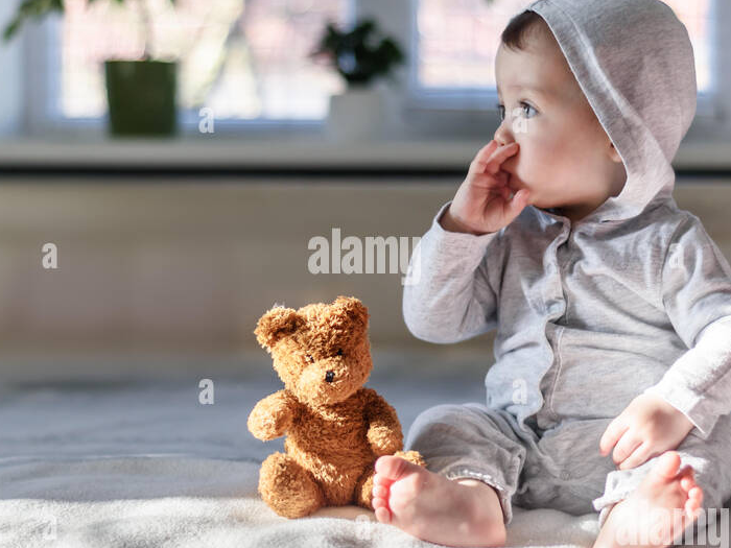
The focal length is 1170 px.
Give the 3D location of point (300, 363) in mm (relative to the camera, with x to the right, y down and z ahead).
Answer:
(-60, 83, 1074)

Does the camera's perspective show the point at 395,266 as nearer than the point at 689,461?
No

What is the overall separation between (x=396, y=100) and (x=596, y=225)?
123cm

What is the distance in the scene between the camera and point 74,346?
2.01 meters

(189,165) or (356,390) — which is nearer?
(356,390)

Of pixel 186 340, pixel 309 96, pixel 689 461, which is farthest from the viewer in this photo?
pixel 309 96

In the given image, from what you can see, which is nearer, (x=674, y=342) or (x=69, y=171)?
(x=674, y=342)

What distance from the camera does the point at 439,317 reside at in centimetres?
124

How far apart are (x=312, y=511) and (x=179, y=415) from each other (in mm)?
581

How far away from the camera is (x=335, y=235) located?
202 centimetres

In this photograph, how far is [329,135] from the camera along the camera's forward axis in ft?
7.40

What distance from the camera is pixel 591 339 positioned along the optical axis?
1194 millimetres

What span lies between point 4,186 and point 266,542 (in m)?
1.27

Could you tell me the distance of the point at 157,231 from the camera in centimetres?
202

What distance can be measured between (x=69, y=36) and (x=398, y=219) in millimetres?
875

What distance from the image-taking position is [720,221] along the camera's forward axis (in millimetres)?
1996

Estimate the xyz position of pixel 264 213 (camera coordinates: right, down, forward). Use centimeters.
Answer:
(-17, -10, 203)

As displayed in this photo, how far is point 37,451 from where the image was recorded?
4.51 feet

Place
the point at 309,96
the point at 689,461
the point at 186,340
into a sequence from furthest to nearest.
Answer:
the point at 309,96, the point at 186,340, the point at 689,461

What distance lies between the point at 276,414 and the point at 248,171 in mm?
1209

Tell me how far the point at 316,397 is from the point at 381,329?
0.94 metres

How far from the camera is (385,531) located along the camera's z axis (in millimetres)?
1010

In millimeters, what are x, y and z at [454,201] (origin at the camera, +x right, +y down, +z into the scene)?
(90, -73, 1185)
